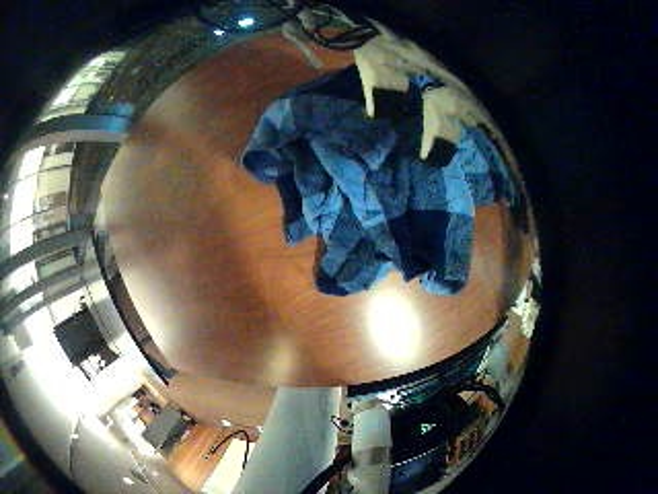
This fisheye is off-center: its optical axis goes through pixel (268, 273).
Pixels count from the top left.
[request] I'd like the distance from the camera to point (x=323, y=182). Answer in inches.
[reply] 4.7 inches
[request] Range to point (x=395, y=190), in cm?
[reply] 8.2 centimetres
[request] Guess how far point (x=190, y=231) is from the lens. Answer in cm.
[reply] 19.5 centimetres
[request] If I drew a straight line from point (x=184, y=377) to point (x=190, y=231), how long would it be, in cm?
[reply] 293.0 centimetres
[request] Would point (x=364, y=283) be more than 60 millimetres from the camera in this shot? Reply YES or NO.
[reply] YES
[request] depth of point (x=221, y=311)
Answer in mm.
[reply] 222 millimetres
